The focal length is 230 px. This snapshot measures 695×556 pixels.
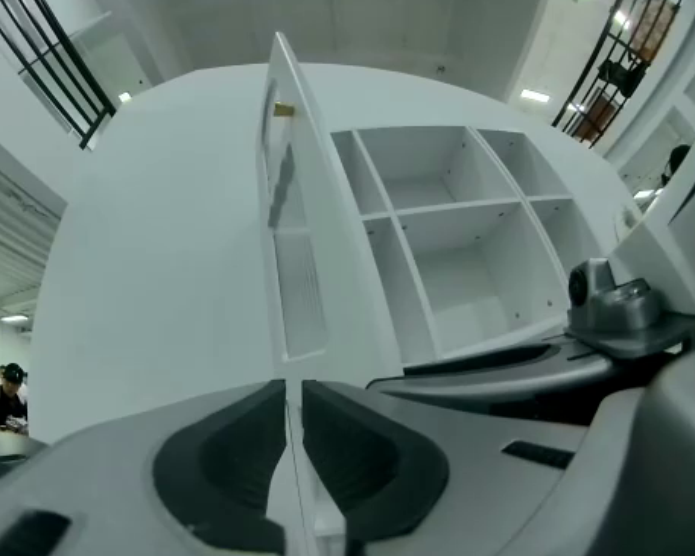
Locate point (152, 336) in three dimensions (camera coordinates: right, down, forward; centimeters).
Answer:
(-61.5, 20.1, 56.3)

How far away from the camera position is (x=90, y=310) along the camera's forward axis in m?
0.549

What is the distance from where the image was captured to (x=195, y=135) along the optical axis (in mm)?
917

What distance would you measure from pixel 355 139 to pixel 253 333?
2.050 feet

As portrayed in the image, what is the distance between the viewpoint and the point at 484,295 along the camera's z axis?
719mm

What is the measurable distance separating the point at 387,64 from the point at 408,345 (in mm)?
4951

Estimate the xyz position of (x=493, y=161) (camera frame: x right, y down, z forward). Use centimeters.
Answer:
(45.1, -33.6, 61.8)

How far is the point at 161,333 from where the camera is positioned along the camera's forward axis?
1.872 ft

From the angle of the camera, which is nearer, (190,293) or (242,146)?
(190,293)

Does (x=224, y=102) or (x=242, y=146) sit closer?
(x=242, y=146)

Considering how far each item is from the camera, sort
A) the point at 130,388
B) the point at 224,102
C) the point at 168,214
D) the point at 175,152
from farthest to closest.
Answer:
the point at 224,102 > the point at 175,152 > the point at 168,214 > the point at 130,388

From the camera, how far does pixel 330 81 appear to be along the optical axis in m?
1.186

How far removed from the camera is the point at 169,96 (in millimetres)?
1133

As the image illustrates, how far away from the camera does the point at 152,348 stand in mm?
551

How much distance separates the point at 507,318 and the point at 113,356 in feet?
4.340

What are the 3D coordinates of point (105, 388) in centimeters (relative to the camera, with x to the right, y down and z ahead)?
(-79.9, 40.5, 47.6)

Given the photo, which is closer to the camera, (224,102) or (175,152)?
(175,152)

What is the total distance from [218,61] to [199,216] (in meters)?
4.553

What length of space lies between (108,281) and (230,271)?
0.555 meters

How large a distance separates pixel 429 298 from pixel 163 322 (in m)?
0.841

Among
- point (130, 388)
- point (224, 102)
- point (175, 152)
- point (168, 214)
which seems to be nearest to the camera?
point (130, 388)

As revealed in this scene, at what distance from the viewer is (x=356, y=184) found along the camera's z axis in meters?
0.676

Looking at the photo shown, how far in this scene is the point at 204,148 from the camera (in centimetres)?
87.8
